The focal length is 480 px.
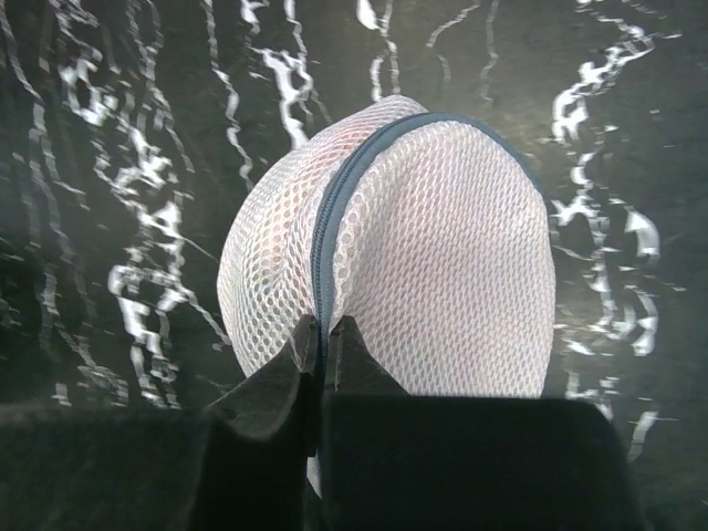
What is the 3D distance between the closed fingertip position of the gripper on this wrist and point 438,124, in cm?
8.3

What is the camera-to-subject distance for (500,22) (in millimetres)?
257

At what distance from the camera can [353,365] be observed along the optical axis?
0.099 meters

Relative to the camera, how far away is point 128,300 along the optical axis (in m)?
0.315

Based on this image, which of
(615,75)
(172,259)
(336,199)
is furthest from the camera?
(172,259)

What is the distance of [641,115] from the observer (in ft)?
0.818

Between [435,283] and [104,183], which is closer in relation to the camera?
[435,283]

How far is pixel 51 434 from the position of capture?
0.103ft

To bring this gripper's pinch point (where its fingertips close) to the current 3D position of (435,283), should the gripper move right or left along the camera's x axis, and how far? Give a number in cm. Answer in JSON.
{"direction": "right", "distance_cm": 3.7}

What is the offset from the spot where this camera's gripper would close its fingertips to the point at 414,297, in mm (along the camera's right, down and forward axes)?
(29, -8, 16)

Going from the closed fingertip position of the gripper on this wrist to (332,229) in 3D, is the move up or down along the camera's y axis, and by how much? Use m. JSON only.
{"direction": "up", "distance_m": 0.030}

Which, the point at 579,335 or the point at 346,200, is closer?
the point at 346,200

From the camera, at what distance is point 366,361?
102 millimetres

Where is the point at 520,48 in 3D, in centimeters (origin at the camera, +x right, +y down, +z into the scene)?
(8.9, -11.6, 25.6)

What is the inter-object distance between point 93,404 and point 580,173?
0.343 metres

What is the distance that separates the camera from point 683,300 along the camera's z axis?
255 mm

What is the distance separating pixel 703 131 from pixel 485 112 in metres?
0.110

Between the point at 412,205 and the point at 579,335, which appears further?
the point at 579,335

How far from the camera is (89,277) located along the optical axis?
1.045ft

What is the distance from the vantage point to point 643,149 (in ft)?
0.822

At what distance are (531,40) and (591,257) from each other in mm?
121

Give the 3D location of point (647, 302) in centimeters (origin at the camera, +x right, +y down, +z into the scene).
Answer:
(15.9, 2.0, 25.8)

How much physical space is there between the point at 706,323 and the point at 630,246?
0.189 feet

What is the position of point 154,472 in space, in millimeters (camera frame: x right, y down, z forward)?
(-13, 13, 30)

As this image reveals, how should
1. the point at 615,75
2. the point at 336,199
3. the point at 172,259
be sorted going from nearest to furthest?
the point at 336,199 < the point at 615,75 < the point at 172,259

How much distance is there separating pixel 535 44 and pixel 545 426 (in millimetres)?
270

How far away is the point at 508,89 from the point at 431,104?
4.1cm
